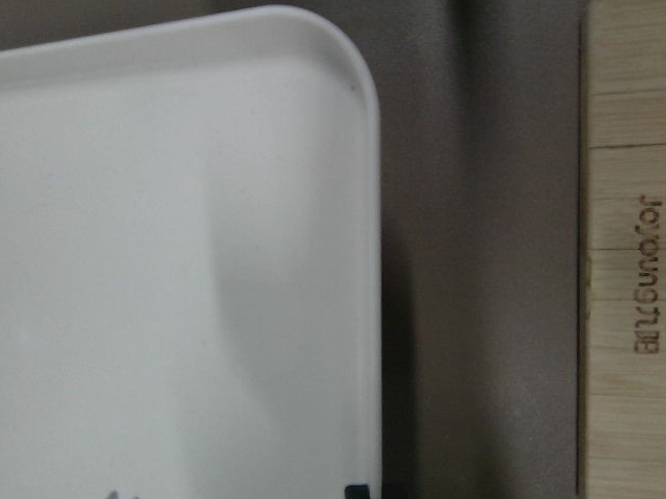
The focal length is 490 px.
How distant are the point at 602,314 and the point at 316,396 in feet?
0.446

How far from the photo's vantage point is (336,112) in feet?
0.653

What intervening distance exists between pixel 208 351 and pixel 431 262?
0.122 meters

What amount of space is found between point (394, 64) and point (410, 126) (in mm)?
32

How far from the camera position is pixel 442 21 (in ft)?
0.781

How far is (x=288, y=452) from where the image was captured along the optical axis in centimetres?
18.5

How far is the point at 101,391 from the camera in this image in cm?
20.7

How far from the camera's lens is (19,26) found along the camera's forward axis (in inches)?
11.63

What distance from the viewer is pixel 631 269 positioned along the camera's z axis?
21.5 cm

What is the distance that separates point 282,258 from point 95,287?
85 millimetres

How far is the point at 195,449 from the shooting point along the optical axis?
0.196 m

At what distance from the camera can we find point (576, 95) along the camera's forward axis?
0.228 metres

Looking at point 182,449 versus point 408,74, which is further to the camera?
point 408,74

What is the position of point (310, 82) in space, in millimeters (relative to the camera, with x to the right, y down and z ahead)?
(-9, -69, 202)

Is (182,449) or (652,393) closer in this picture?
(182,449)

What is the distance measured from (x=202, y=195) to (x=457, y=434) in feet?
0.595

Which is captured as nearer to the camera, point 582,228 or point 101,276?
point 101,276

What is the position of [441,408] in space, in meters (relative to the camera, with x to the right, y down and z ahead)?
(0.058, 0.085, 0.260)

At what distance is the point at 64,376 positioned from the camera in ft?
0.693

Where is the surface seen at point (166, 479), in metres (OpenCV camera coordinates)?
(-0.069, 0.096, 0.202)

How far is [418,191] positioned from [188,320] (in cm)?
13.0
